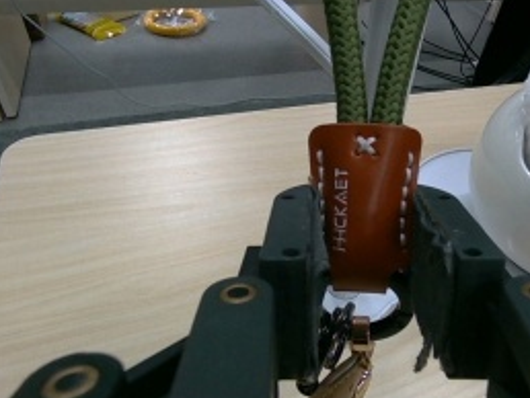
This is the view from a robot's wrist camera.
Reading the photo left to right like a line of English text, do you come to the orange leather tag near 364,154 before or after the photo's centre?
a. after
b. before
a. after
Someone sees this photo directly on a screen. Which half, left or right, should they look at to find the orange leather tag near 364,154?
a. right
b. left
a. right
